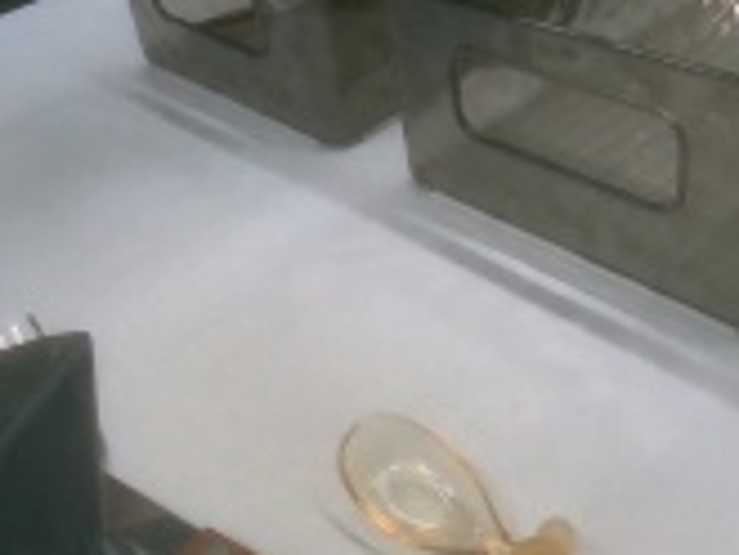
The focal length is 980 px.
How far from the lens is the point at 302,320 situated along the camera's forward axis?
304 millimetres

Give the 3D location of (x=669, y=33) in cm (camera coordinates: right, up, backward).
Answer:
(12.6, 10.2, -41.5)

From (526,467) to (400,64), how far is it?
0.147m

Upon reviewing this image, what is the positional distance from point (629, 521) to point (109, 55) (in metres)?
0.364

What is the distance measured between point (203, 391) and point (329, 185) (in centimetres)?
11.0

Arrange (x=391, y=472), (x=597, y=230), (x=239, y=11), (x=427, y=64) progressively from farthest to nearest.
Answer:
(x=239, y=11) > (x=427, y=64) > (x=597, y=230) > (x=391, y=472)

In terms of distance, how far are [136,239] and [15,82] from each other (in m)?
0.173

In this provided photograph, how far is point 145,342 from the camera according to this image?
0.307 m

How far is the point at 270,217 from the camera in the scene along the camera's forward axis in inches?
13.91

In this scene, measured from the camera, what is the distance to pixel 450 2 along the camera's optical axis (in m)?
0.290

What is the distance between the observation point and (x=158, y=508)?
0.792 ft

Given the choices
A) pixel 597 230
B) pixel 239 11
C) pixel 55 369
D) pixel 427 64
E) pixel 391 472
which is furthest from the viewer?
pixel 239 11

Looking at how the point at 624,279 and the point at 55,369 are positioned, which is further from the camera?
the point at 624,279

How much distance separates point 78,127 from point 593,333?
0.259 m

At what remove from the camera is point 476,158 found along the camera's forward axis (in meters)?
0.321

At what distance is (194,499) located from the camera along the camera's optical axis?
25.2 cm

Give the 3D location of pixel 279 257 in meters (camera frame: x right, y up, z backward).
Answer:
(-0.031, 0.007, -0.332)

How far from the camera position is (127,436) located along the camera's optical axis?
27.4cm

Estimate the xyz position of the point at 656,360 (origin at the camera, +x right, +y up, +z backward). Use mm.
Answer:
(79, -23, -269)

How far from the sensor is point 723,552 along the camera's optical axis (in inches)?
8.57

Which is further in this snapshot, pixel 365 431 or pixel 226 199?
pixel 226 199

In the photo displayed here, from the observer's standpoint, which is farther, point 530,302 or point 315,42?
point 315,42

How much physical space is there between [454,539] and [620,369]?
72 millimetres
